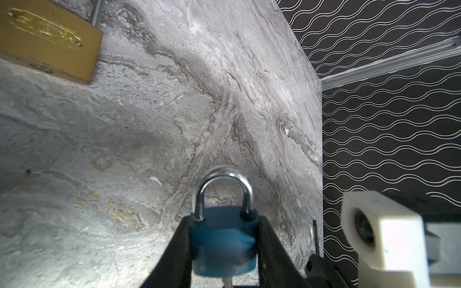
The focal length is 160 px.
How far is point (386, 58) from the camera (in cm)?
57.0
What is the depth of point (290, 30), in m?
0.49
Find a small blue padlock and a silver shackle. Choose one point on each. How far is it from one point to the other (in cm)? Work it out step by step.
Small blue padlock: at (223, 234), depth ≈ 7.8 cm
Silver shackle: at (220, 172), depth ≈ 7.8 cm
Offset across the image ≈ 2.8 cm
Depth offset = 7.8 − 7.8 = 0.0 cm
Distance = √(offset across the image² + depth offset²) = √(2.8² + 0.0²) = 2.8 cm
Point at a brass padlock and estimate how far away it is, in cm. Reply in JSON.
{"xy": [50, 41], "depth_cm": 11.3}
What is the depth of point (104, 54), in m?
0.15
